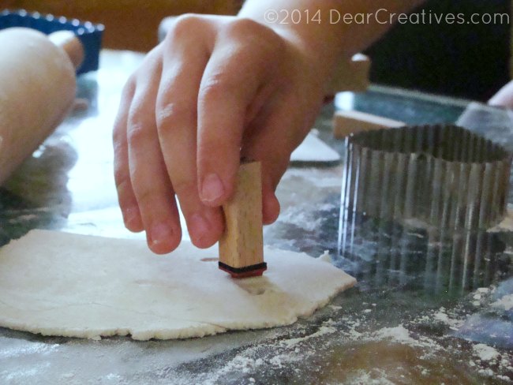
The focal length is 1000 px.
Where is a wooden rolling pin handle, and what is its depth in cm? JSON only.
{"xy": [69, 46], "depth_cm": 57.9}
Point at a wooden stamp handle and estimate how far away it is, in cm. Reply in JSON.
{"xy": [244, 226], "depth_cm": 35.9}
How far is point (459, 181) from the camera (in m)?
0.426
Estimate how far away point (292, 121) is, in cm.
40.7
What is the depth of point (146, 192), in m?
0.368
